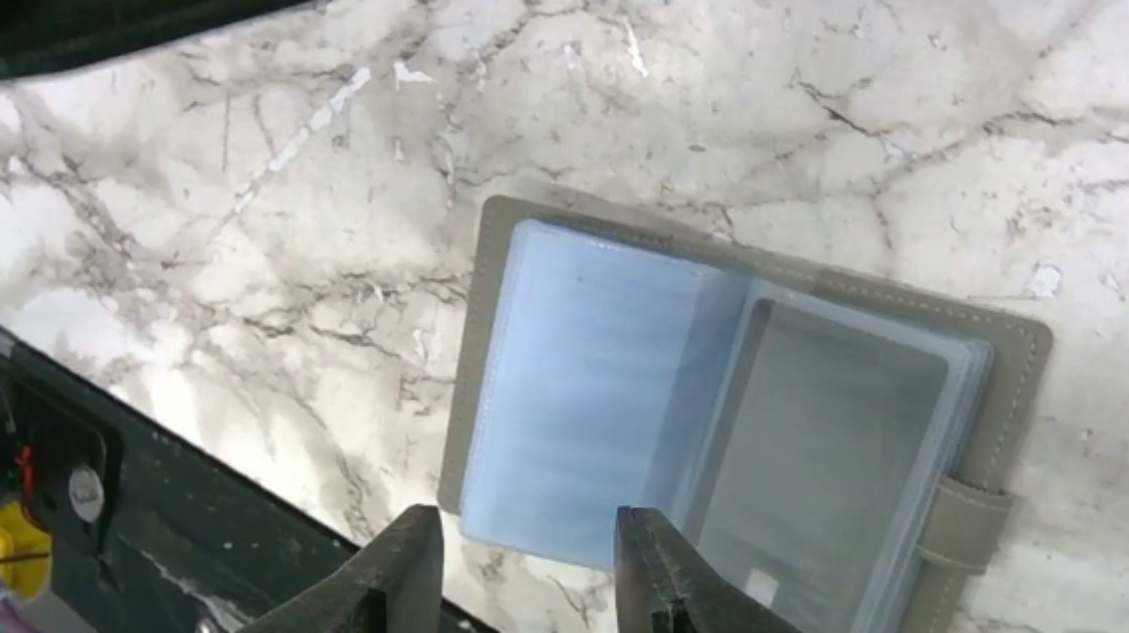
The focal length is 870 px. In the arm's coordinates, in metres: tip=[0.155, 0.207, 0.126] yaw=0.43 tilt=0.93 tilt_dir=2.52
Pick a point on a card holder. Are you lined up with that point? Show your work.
Card holder: at (578, 440)
Going straight down, the gripper lands at: (746, 452)
Offset right in the image ≈ -0.047 m
Offset up in the image ≈ 0.001 m
Image right, in the arm's axes = (cos(yaw), sin(yaw)) = (cos(0.43), sin(0.43)) = (0.909, 0.417)
Image up, in the arm's axes = (-sin(yaw), cos(yaw)) = (-0.417, 0.909)
Move = offset right * image right + offset up * image up = -0.047 * (0.909, 0.417) + 0.001 * (-0.417, 0.909) = (-0.043, -0.019) m
Target = tip + move = (0.155, 0.207) + (-0.043, -0.019) = (0.112, 0.188) m
Distance to move = sqrt((-0.043)^2 + (-0.019)^2) = 0.047 m
Lined up (within 0.02 m)? 0.047 >= 0.02, so no
